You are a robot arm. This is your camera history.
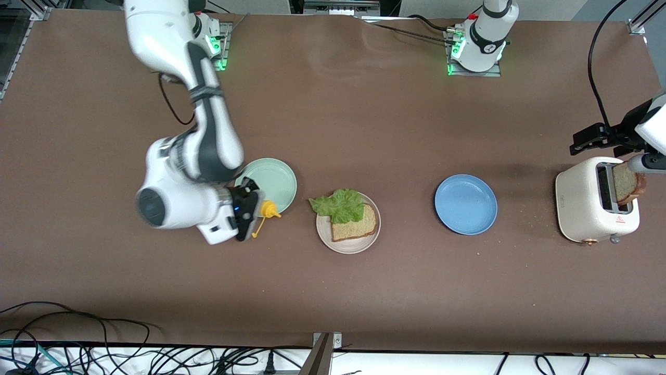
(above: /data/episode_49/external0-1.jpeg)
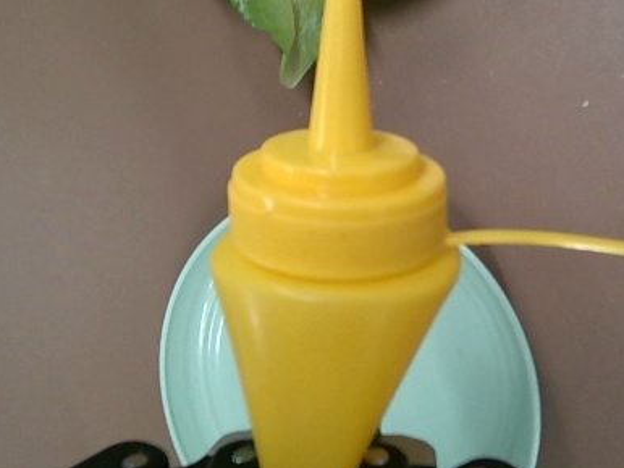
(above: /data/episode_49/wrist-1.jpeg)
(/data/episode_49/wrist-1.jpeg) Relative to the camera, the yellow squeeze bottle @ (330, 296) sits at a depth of 0.097 m.
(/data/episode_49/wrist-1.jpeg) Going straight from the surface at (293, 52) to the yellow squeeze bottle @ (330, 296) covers 0.209 m.
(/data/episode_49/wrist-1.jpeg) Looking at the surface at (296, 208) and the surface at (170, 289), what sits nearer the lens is the surface at (296, 208).
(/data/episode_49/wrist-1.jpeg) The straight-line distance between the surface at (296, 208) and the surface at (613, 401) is 0.234 m.
